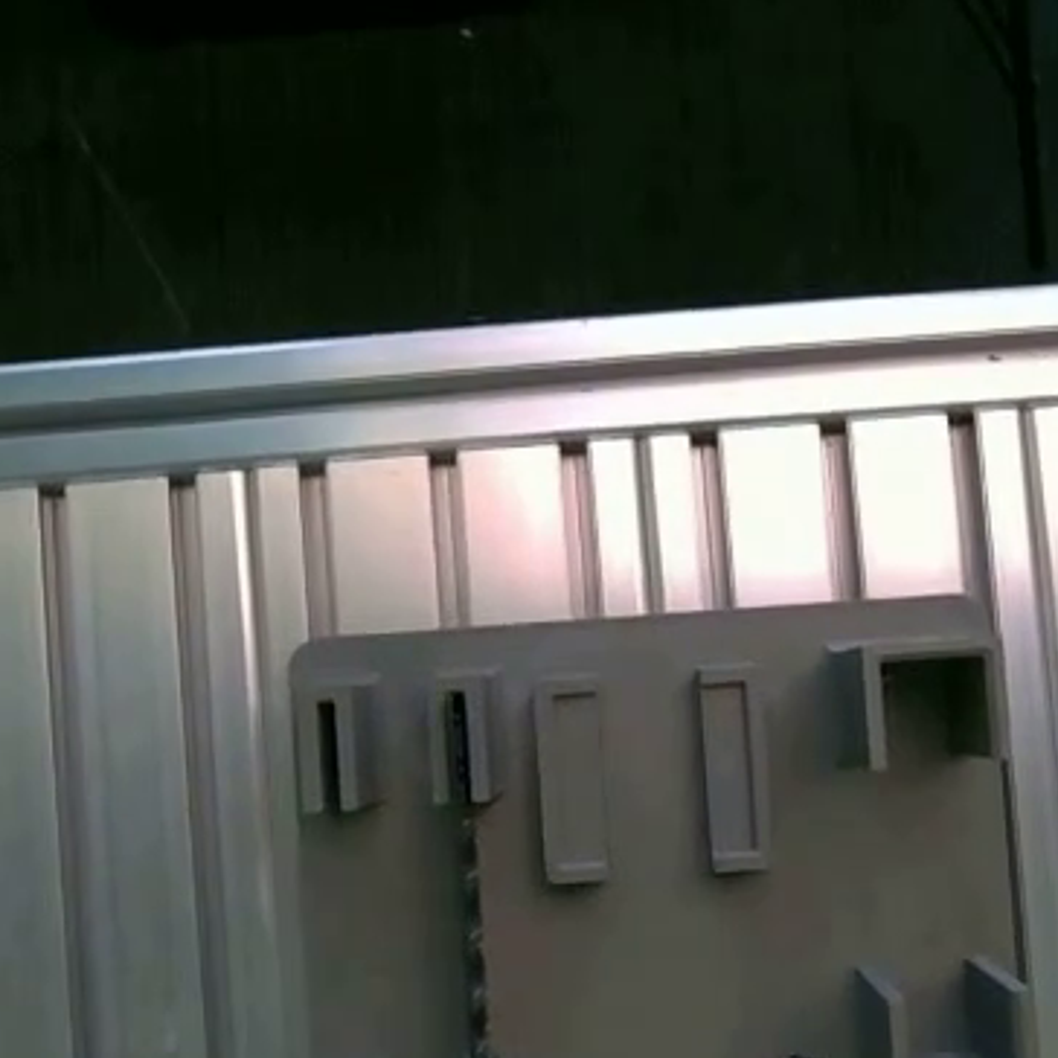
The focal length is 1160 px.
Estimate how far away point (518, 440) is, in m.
0.35
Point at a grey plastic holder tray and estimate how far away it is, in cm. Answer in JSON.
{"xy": [745, 867], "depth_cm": 32.7}
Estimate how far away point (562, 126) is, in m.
1.19
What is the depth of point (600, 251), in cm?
118.2
